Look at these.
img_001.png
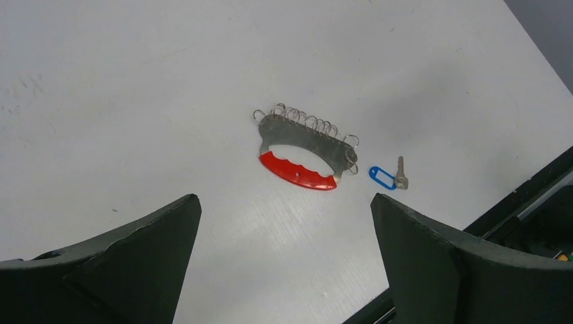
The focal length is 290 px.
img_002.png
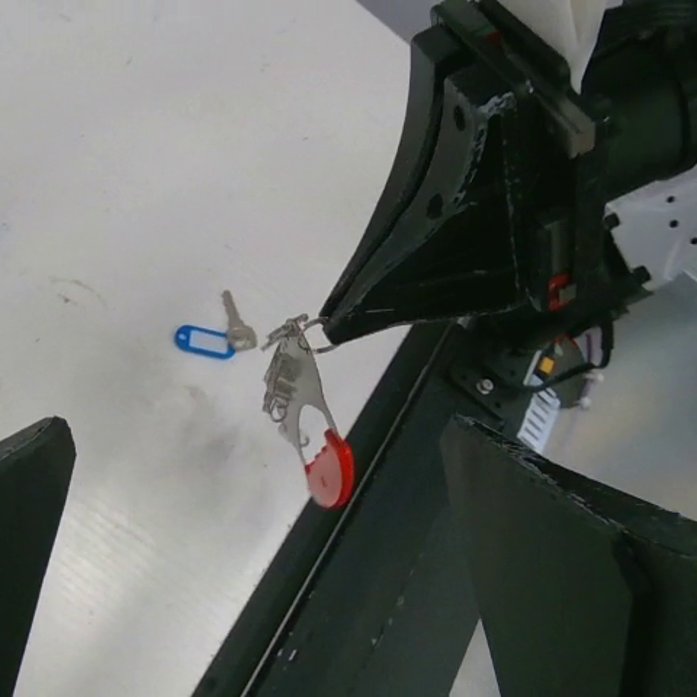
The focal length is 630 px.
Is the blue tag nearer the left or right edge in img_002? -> left
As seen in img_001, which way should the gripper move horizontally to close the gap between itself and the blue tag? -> right
